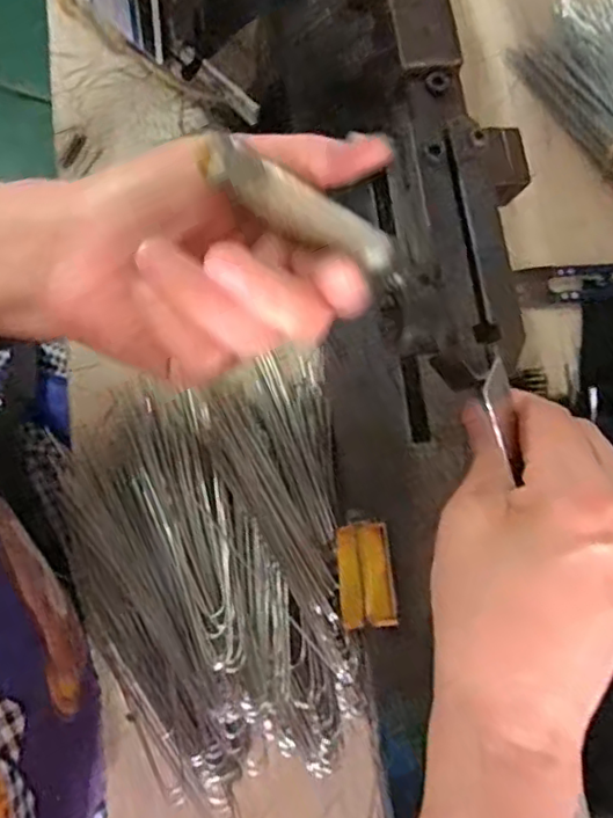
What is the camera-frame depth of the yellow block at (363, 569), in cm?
37.6
